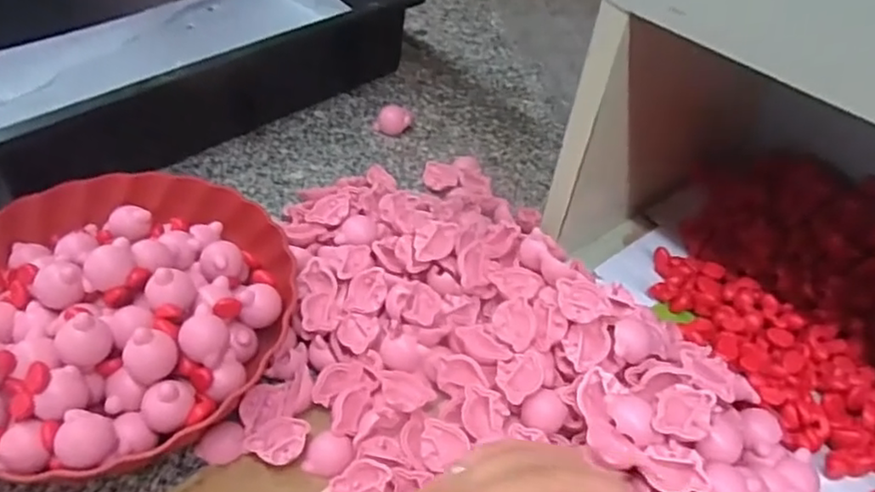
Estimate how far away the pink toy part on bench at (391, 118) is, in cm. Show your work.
Endpoints: (374, 120), (413, 120)
Real size ≈ 3.8 cm
Size in the image = 413 - 374 = 39 px
Focal length ≈ 640 px
Distance from the camera = focal length × real size / size in the image = 640 × 3.8 / 39 = 62.4 cm
